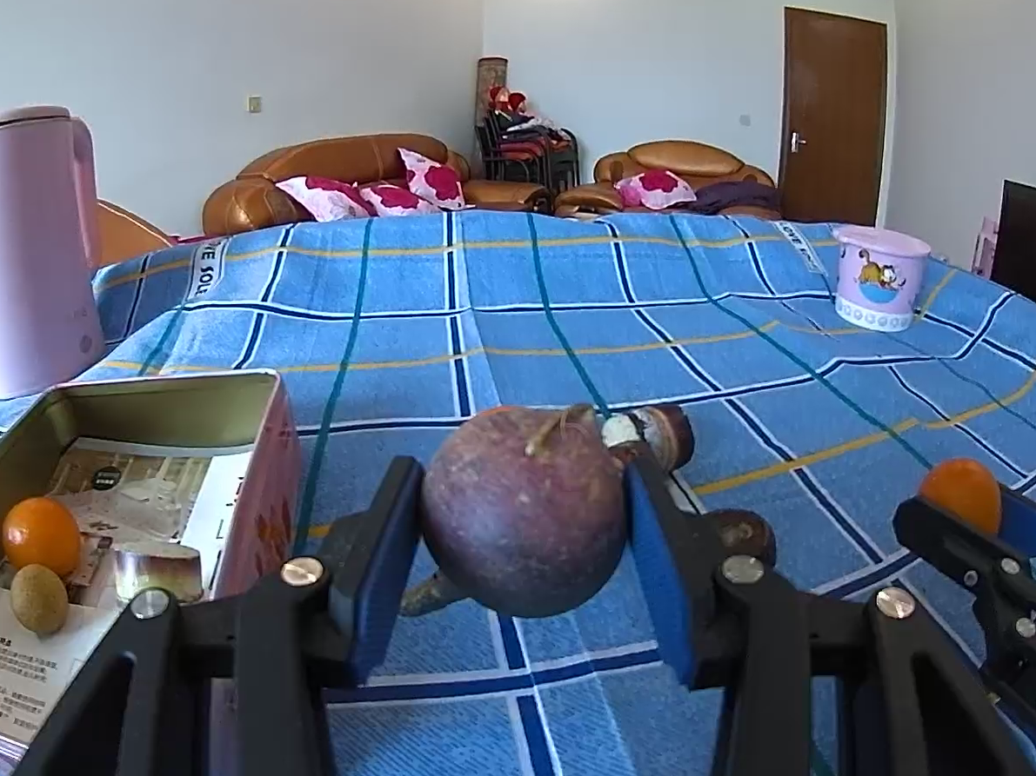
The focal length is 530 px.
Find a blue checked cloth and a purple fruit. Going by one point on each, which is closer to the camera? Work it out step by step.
Blue checked cloth: at (496, 742), depth ≈ 11.8 cm
Purple fruit: at (520, 491), depth ≈ 9.5 cm
Comparison: 9.5 < 11.8
Closer to the camera: purple fruit
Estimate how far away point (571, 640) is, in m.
0.153
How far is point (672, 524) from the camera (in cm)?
8.9
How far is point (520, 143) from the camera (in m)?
3.892
